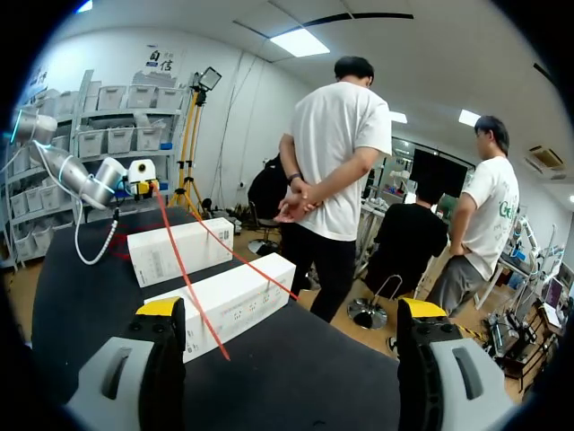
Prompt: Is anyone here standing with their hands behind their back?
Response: Yes, one person is.

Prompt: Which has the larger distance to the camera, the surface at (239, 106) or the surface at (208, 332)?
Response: the surface at (239, 106)

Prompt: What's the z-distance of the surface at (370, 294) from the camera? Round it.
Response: 67 inches

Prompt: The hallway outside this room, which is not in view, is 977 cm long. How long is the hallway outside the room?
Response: The hallway is 977 cm long.

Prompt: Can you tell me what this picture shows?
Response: Two long white boxes and a red cord are on a dark table near a robot arm, with a gripper's jaws in the foreground and several people in a workshop behind.

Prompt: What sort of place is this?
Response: It looks like an indoor lab or workshop with shelves of storage bins.

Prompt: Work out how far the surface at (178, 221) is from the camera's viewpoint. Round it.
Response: 26 inches

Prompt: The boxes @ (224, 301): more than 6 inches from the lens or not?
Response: yes

